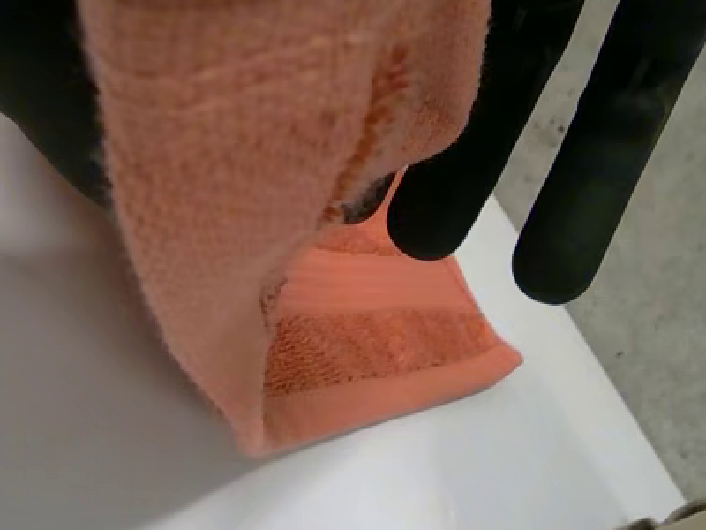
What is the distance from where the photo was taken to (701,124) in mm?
545

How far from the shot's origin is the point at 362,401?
0.841ft

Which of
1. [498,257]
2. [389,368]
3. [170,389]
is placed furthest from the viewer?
[498,257]

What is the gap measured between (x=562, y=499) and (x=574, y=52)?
374mm

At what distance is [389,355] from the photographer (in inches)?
11.36

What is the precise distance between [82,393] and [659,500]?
47.0 centimetres

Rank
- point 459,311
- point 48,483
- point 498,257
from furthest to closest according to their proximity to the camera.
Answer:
point 498,257 → point 459,311 → point 48,483

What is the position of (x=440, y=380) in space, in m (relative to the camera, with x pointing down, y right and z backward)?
(0.052, 0.039, -0.313)

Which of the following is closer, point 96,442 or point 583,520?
point 96,442

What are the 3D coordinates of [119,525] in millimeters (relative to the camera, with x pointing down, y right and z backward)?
(59, -53, -156)

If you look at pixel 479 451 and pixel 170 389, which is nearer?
pixel 170 389

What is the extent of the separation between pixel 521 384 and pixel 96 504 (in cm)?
29.7

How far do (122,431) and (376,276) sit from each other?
0.542ft

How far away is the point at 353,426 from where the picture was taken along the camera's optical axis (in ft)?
0.804

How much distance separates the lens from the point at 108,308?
0.609 feet

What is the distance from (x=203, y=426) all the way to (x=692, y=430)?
50.5 centimetres

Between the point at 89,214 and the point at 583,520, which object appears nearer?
the point at 89,214

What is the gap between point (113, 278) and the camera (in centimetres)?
19.3

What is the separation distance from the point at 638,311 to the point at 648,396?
0.072 meters

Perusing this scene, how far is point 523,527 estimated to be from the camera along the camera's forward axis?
30.8 centimetres

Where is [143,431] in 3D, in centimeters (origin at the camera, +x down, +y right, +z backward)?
(4.2, -5.3, -17.5)

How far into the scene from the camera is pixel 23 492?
14.2cm

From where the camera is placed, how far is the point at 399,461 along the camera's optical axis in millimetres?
260
